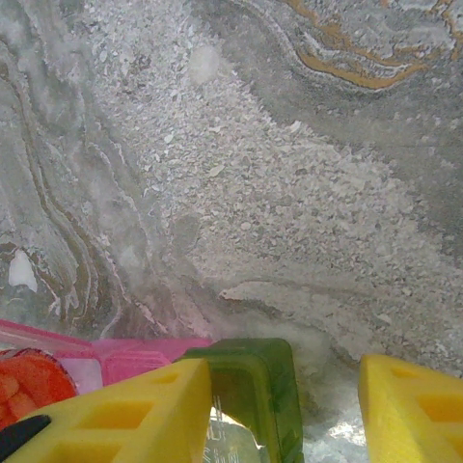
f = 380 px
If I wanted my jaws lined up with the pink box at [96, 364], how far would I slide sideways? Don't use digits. left six centimetres
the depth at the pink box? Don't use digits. eleven centimetres
